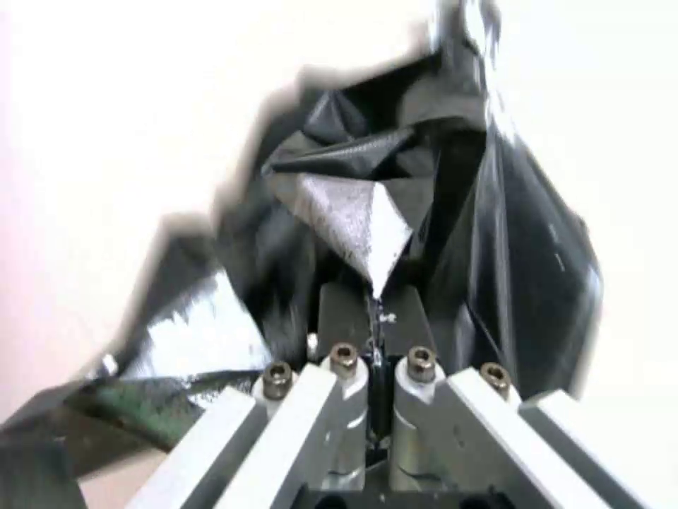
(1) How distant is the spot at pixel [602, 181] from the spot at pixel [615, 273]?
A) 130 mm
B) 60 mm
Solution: B)
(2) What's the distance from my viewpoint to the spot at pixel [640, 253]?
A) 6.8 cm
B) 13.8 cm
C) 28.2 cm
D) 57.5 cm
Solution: C)
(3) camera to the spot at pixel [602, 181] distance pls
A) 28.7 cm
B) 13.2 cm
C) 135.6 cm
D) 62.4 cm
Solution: A)
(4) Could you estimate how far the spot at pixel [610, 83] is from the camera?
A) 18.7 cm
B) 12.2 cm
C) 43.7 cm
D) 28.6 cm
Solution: D)
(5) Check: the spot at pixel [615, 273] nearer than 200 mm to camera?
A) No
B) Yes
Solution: A)
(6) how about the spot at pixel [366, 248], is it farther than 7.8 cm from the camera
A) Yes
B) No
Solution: A)
